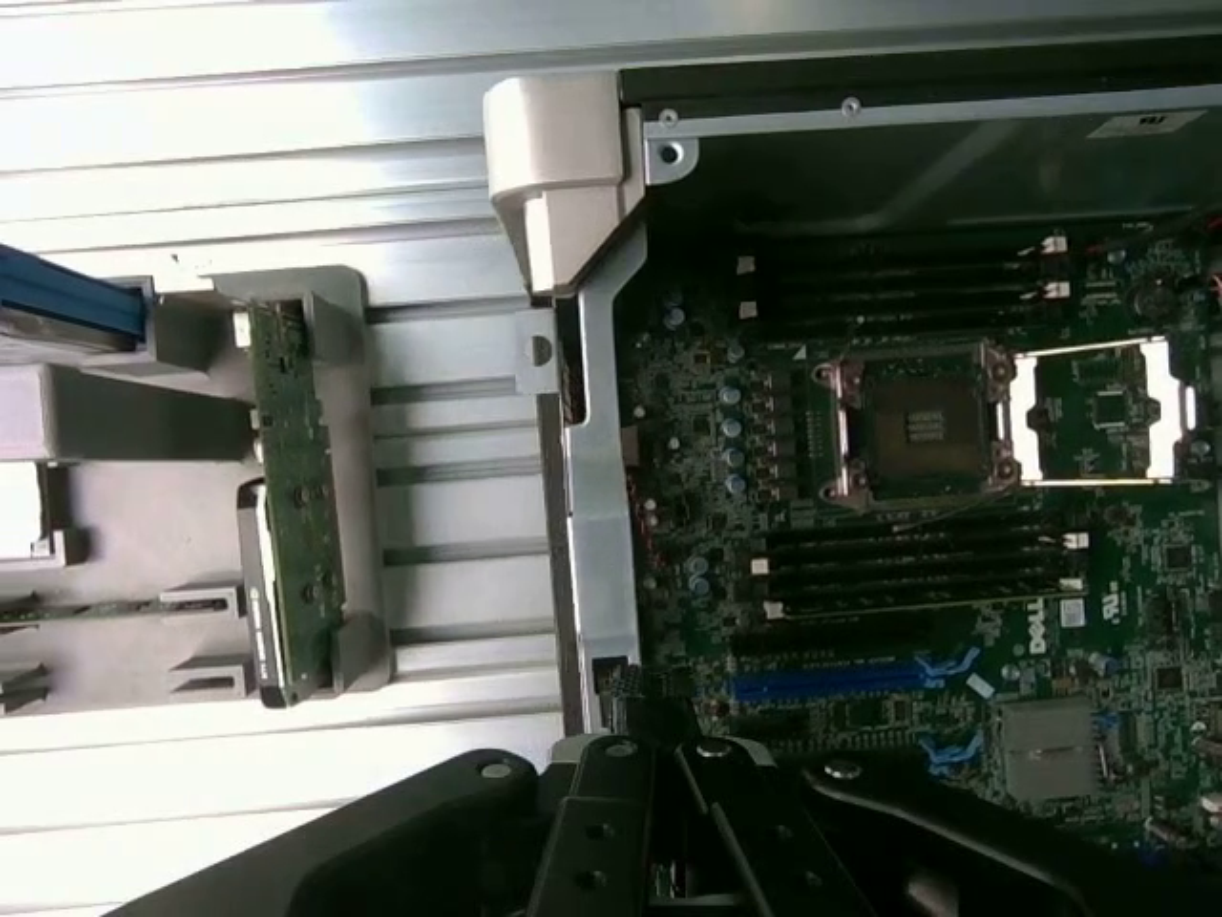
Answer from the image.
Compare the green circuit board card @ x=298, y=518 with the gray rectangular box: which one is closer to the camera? The gray rectangular box
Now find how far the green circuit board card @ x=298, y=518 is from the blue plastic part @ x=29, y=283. Approx. 123 millimetres
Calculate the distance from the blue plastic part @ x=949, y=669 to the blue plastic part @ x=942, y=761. Approx. 44 millimetres
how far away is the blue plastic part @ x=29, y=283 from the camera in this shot Approx. 258 millimetres
